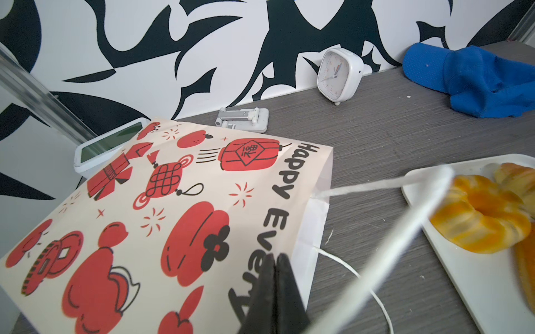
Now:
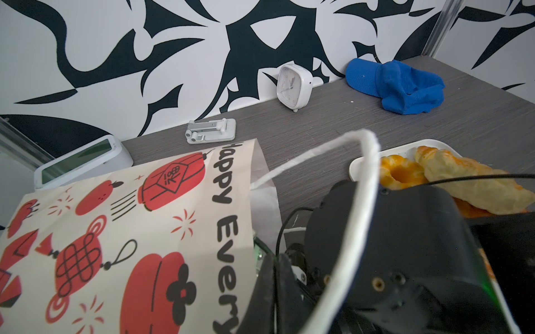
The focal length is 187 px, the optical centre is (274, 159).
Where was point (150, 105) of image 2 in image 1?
[183, 89]
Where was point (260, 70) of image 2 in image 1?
[300, 55]
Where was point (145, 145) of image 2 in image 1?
hidden
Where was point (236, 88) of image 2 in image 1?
[271, 75]
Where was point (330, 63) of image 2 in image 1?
[384, 48]
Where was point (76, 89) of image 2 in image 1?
[115, 69]
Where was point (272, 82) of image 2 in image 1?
[312, 69]
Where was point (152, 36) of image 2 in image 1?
[188, 13]
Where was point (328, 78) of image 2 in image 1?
[378, 66]
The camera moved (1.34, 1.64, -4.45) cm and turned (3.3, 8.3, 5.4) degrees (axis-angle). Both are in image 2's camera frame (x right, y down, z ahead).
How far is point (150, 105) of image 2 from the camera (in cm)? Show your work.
Same point in image 1: (183, 89)
Lens distortion: small
Without the rotation = (183, 89) rotated by (-3.3, -8.3, -5.4) degrees = (143, 106)
Disparity in x = 143 - 150 = -7 px, too small to triangulate
Estimated depth ≈ 45.7 cm
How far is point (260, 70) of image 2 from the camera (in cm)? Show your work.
Same point in image 1: (300, 55)
Lens distortion: small, but non-square pixels can throw off triangulation
Estimated depth ≈ 50.7 cm
